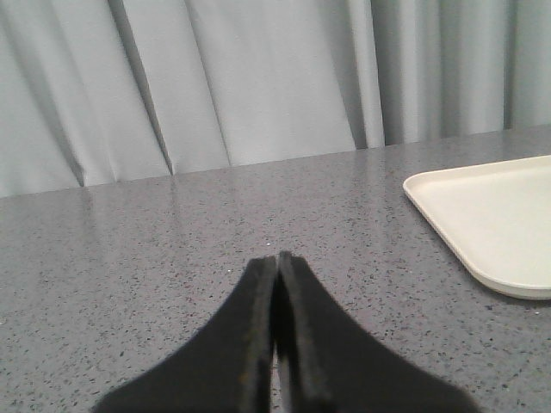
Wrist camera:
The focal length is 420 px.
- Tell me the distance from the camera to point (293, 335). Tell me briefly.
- Somewhere near 3.3 inches.
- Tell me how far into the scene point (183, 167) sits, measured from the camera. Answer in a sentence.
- The camera is 25.0 inches from point (183, 167).
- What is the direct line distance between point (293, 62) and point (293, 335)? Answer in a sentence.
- It comes to 21.3 inches.
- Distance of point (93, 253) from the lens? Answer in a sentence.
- Point (93, 253) sits about 16.1 inches away.
